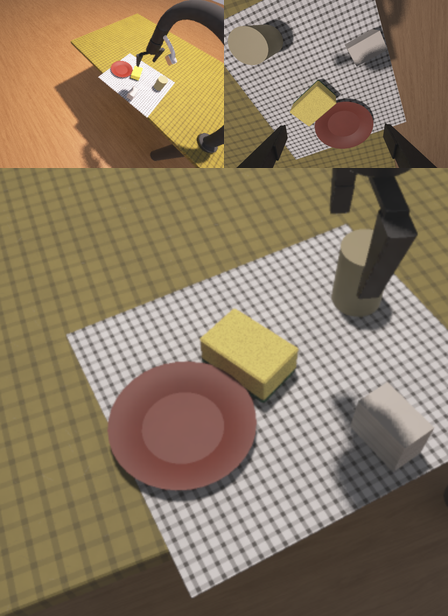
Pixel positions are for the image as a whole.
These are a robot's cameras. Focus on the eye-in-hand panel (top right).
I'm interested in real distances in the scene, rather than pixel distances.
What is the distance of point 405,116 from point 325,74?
124.0 cm

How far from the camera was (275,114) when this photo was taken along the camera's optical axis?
0.372 meters

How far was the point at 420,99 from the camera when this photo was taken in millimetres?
1268

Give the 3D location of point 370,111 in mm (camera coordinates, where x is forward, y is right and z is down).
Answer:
(382, 92, 72)

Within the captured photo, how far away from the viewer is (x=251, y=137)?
0.398 m

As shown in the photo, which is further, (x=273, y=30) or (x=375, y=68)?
(x=375, y=68)

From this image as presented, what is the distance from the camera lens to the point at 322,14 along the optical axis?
0.284m

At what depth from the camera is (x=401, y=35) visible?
1.041 m

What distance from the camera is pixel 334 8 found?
0.281 meters

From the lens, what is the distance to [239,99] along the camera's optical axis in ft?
1.151

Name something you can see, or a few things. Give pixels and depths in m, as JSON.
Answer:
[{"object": "plate", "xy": [344, 125], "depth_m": 0.392}, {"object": "sponge", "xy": [313, 103], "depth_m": 0.317}, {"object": "block", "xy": [366, 46], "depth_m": 0.263}, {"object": "cylinder", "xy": [254, 43], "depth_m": 0.222}]

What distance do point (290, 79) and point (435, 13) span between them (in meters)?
1.130

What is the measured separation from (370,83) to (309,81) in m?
0.146

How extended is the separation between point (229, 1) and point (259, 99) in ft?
0.683

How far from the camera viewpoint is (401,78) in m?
1.178

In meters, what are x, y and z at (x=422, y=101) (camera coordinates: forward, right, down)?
(1.275, 0.764, 0.152)

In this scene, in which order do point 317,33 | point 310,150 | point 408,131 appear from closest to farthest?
point 317,33 < point 310,150 < point 408,131

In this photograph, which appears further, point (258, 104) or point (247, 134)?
point (247, 134)
